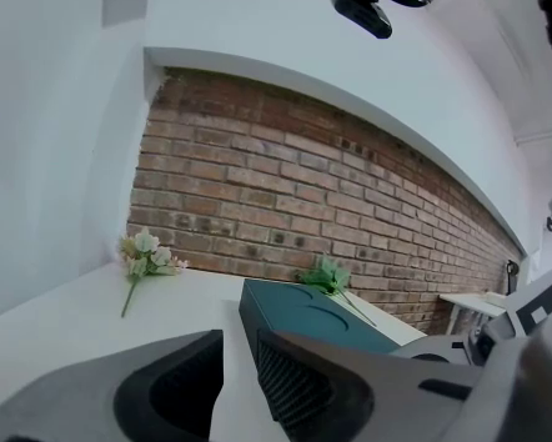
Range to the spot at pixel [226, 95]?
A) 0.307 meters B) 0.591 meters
B) 0.591 meters
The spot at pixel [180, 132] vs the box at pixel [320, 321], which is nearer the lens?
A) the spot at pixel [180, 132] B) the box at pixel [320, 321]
B) the box at pixel [320, 321]
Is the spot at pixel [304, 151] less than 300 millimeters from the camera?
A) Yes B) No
B) No
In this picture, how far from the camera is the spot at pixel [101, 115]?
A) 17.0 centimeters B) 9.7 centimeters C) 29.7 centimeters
C) 29.7 centimeters
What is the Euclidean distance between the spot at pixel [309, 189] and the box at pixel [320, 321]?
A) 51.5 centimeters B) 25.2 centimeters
A) 51.5 centimeters
